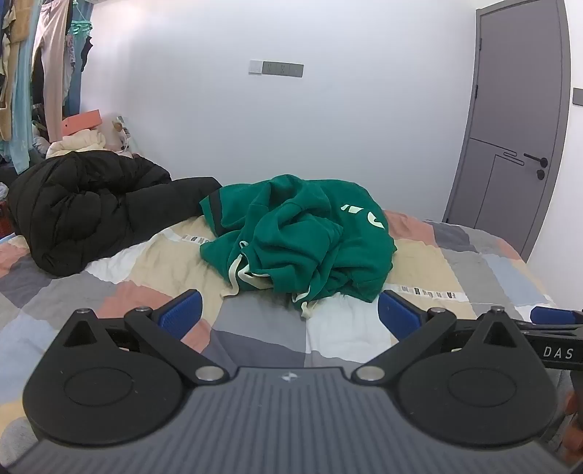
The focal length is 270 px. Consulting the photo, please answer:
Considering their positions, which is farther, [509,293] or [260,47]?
[260,47]

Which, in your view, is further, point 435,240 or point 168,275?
point 435,240

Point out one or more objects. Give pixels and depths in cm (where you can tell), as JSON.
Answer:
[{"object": "grey door", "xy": [517, 128]}, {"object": "patchwork bed cover", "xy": [347, 328], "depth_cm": 42.7}, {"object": "green hoodie", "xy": [298, 237], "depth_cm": 47.1}, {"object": "black puffer jacket", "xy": [83, 211], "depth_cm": 46.1}, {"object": "clothes rack", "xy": [40, 73]}]

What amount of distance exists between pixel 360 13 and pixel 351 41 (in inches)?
8.92

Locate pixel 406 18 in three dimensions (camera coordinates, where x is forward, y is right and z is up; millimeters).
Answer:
(1262, 759, 1405)

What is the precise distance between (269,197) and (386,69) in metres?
1.460

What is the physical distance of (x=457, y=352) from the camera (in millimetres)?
61

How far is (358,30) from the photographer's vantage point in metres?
1.331

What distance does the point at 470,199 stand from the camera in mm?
1541

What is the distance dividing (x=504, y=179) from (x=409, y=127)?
2.345 feet

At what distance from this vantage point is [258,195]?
54.8cm

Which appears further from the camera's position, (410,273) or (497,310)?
(410,273)

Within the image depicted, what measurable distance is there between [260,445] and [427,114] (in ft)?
6.389

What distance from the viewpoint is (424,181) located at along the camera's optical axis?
1745 mm

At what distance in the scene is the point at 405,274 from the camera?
23.28 inches

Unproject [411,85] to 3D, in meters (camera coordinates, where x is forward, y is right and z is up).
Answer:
(1.471, 0.784, 0.951)

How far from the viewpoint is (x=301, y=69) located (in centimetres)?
146.3

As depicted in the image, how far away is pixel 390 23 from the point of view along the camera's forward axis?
1.294 metres
